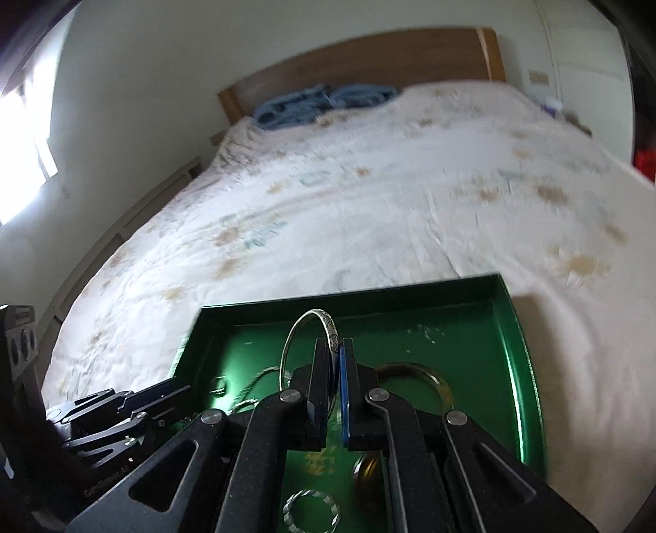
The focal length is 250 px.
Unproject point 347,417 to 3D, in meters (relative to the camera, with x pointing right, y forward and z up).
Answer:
(0.004, 0.073, -0.044)

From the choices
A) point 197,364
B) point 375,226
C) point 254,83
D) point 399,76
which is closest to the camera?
point 197,364

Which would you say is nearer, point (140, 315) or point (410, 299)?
point (410, 299)

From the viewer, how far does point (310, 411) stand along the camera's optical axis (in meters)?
0.07

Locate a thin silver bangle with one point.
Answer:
[315,317]

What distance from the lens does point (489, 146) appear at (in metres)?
0.43

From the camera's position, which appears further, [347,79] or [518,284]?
[347,79]

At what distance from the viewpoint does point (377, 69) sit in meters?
1.08

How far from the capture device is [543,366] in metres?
0.13

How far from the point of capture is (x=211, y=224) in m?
0.54

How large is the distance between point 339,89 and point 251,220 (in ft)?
3.40

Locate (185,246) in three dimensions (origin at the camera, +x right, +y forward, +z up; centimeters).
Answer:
(-33.7, 50.5, 7.6)

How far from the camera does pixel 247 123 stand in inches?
47.84

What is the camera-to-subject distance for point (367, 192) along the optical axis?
401 mm

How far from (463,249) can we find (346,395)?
0.23 m

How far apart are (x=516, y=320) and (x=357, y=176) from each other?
408 millimetres

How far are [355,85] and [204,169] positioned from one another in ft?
4.64

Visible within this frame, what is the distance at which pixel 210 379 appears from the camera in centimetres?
21.9
